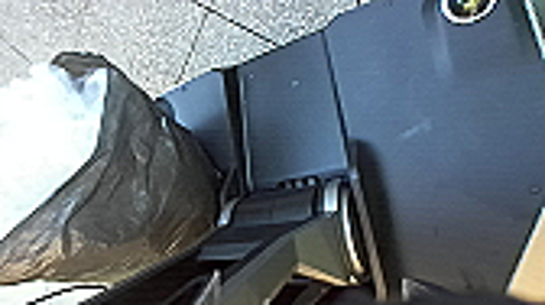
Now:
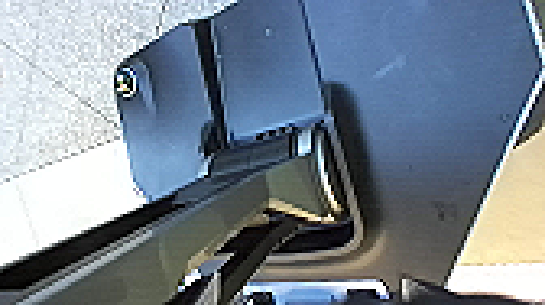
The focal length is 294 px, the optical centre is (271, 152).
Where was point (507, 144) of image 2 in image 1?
[539, 215]
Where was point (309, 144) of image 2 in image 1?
[335, 203]
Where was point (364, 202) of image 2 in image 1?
[387, 263]
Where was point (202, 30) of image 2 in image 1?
[230, 77]
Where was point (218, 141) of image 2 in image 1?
[240, 184]
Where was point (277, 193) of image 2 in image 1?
[304, 257]
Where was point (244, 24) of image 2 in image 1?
[272, 74]
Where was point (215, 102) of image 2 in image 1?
[238, 146]
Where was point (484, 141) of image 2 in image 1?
[514, 212]
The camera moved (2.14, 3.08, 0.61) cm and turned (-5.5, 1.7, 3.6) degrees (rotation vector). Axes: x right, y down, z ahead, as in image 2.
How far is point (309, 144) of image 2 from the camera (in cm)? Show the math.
Same point in image 1: (335, 203)
Lens distortion: small
With the camera's turn undone = (335, 203) rotated by (5.5, -1.7, -3.6) degrees = (327, 170)
Parallax in y = 170 − 144 = 26 px
Pixels from centre = 170 − 152 = 18 px
Depth = (focal length × move down − pixels from centre × move ahead) ÷ parallax = (294 × 3.08 − 18 × 0.61) ÷ 26 = (905.52 − 10.98) ÷ 26 = 894.54 ÷ 26 = 34.4 cm
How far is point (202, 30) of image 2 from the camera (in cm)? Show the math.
Same point in image 1: (230, 77)
Lens distortion: small
With the camera's turn undone = (230, 77) rotated by (5.5, -1.7, -3.6) degrees = (214, 49)
Parallax in y = 49 − 30 = 19 px
Pixels from centre = 49 − 152 = -103 px
Depth = (focal length × move down − pixels from centre × move ahead) ÷ parallax = (294 × 3.08 − (-103) × 0.61) ÷ 19 = (905.52 − (-62.83)) ÷ 19 = 968.35 ÷ 19 = 51.0 cm
